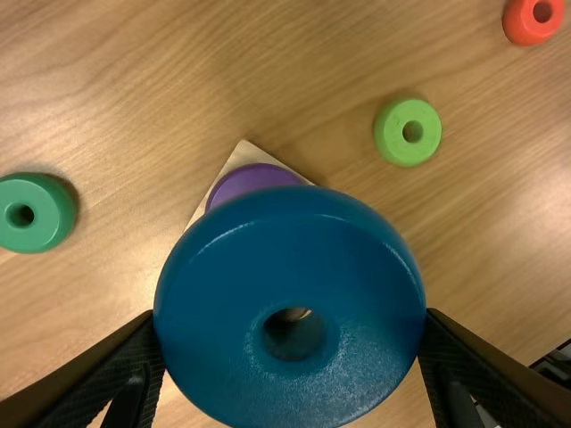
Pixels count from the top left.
1. What's the camera depth reading for pixel (x=526, y=310), in inches? Round it.
It's 13 inches away.
2. Depth estimate for pixel (x=557, y=33), please. Report lengths in inches. Round it.
12 inches from the camera.
3. Which one is less deep in the scene, pixel (x=11, y=319) or pixel (x=481, y=322)?
It's pixel (x=11, y=319).
4. Under 5.7 inches from the camera, pixel (x=426, y=106)? Answer yes or no.
No
5. From this vantage point, how far off is pixel (x=465, y=209), in inches? Round it.
It's 12 inches away.
6. What's the z-distance of pixel (x=324, y=171) from the camera, in inches? Round it.
It's about 11 inches away.
7. How distant is pixel (x=324, y=171) from pixel (x=11, y=319), in inches? Round it.
11 inches or so.
